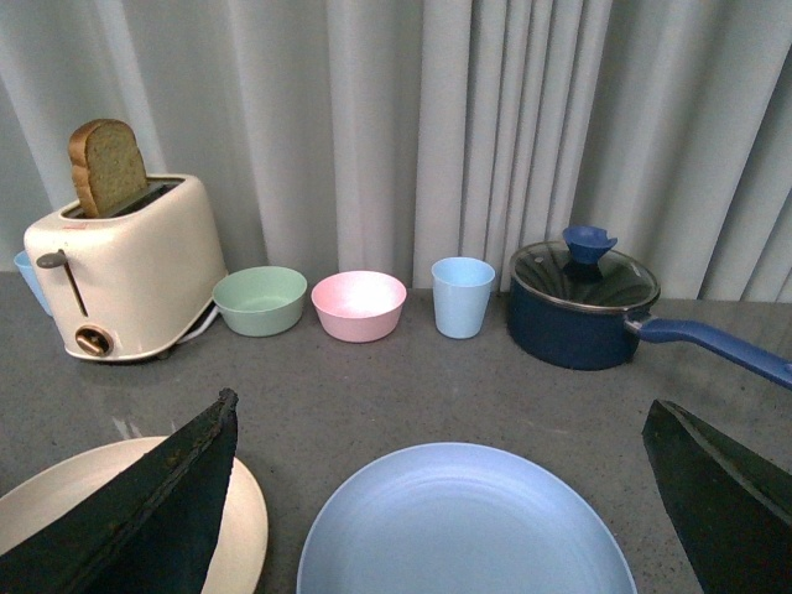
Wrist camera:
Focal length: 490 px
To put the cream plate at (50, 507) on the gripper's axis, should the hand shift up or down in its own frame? down
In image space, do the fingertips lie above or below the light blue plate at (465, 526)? Above
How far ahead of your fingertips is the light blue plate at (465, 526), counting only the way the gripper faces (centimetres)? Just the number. 16.7
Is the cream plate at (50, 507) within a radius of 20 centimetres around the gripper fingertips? Nope
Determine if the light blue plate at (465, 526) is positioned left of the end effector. Nope
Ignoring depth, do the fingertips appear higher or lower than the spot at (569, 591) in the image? Higher
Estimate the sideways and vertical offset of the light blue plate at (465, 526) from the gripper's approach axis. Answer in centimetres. right by 4.5 and down by 27.1
